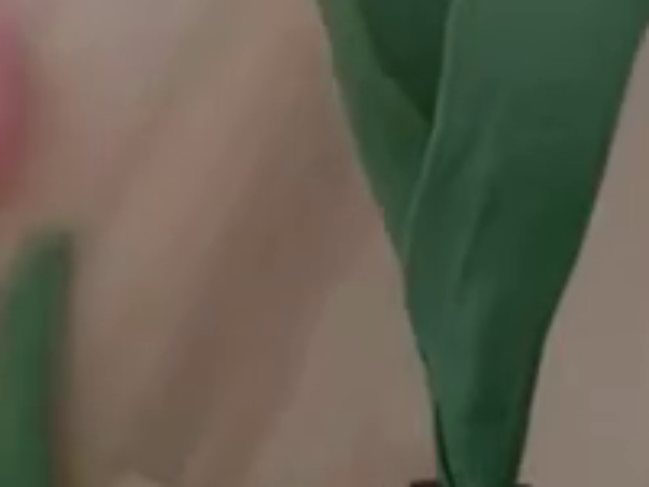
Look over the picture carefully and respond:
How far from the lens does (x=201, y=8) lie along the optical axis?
0.756 feet

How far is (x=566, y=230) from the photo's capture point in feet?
0.330

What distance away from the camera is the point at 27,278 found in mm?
214

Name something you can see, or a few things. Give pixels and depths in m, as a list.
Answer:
- tulip stem (476, 153): 0.101 m

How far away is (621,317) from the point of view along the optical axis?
196 millimetres

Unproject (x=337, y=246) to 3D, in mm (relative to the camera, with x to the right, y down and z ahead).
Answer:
(3, 1, 208)

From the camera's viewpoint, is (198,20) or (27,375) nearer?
(27,375)

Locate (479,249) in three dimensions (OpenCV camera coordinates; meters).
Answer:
(0.015, 0.001, 0.101)

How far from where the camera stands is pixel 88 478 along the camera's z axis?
19.9 centimetres

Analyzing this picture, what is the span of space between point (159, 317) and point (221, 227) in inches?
0.86

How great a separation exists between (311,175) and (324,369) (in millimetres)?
40

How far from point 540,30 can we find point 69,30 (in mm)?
154

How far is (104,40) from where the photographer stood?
23.1 cm

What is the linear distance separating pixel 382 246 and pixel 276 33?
0.172ft

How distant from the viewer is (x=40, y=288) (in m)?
0.212

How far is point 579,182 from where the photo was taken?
100 mm
